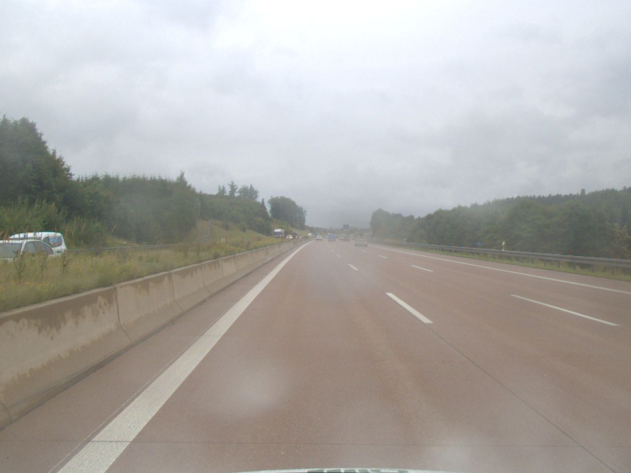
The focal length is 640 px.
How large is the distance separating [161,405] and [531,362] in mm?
4629

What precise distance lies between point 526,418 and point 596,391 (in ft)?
4.46

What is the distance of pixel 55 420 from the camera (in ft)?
17.3

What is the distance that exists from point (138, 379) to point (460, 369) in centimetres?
366

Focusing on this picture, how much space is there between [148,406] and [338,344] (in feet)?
12.8

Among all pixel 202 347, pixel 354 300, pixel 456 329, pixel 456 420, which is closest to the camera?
pixel 456 420

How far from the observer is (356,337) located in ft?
31.8

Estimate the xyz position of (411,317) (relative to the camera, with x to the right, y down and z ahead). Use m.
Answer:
(1.82, 1.48, 12.12)

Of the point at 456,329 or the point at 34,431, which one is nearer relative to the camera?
the point at 34,431

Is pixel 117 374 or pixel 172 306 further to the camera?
pixel 172 306

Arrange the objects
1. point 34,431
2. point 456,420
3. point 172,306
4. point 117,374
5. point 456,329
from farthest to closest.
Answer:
point 172,306
point 456,329
point 117,374
point 456,420
point 34,431

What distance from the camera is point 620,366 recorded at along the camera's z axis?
771 cm

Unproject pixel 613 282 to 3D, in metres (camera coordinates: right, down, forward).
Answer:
(10.93, 1.60, 23.18)

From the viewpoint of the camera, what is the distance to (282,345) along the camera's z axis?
8.89 metres

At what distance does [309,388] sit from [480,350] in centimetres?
323

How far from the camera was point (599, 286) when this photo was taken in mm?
20983

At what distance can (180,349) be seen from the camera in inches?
335

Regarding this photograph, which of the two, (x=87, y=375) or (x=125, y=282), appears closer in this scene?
(x=87, y=375)

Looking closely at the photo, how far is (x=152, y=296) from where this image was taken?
33.9 ft

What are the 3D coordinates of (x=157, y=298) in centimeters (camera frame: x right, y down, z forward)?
(-265, 100, 1077)

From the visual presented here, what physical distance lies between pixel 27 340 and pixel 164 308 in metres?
5.14

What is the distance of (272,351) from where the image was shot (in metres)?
8.53

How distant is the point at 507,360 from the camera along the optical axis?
8086 millimetres
